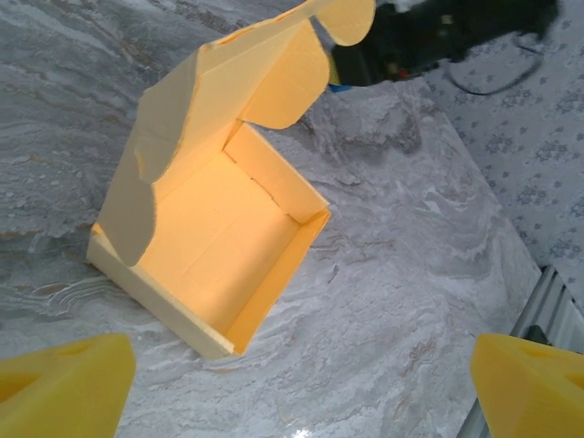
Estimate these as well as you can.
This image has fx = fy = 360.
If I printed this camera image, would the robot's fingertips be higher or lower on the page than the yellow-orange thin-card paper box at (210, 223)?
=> lower
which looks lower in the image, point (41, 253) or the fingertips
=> the fingertips
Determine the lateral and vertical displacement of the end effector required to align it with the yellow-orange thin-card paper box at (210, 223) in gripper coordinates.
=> 71 millimeters left, then 52 millimeters down
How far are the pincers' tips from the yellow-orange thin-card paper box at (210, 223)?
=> 202 millimeters
